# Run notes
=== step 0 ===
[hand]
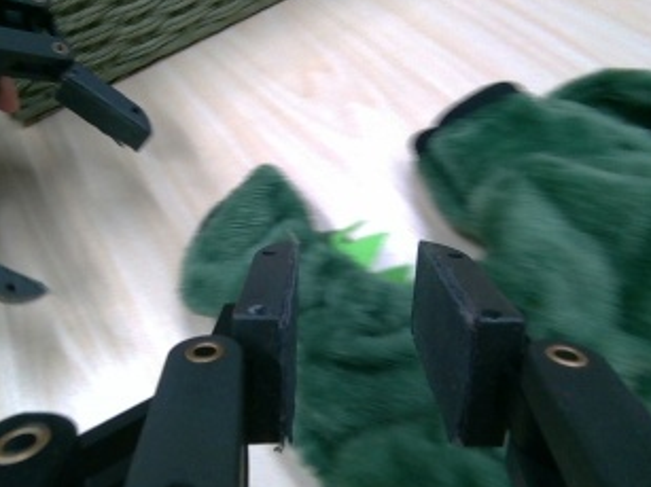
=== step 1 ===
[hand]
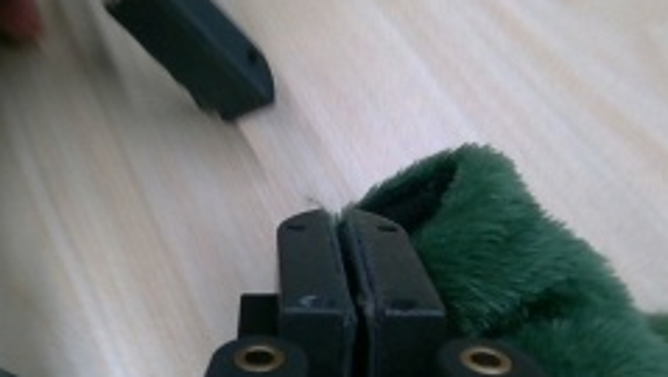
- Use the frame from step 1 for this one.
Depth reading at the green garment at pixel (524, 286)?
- 88 mm or so.
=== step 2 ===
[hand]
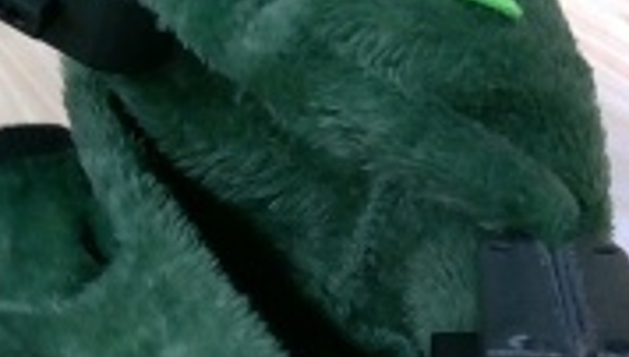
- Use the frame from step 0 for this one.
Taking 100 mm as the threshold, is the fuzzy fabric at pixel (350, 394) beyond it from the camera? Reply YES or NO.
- YES.
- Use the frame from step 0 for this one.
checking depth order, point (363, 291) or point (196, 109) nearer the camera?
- Point (363, 291) is closer.
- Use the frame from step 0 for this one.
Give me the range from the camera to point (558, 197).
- Maybe 148 mm.
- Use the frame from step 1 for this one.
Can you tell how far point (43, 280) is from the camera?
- Maybe 135 mm.
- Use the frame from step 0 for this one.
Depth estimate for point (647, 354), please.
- Roughly 132 mm.
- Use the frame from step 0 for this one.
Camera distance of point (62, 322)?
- Estimated at 194 mm.
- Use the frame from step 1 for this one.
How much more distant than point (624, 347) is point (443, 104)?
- Around 79 mm, I think.
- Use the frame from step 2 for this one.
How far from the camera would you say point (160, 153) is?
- The depth is 153 mm.
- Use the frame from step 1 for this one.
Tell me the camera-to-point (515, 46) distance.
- Point (515, 46) sits about 173 mm away.
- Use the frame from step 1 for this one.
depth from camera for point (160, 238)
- It's roughly 142 mm from the lens.
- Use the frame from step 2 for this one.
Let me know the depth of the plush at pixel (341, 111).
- It's roughly 115 mm from the lens.
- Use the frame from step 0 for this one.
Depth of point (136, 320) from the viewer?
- 191 mm from the camera.
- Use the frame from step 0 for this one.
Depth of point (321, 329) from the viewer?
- It's 157 mm away.
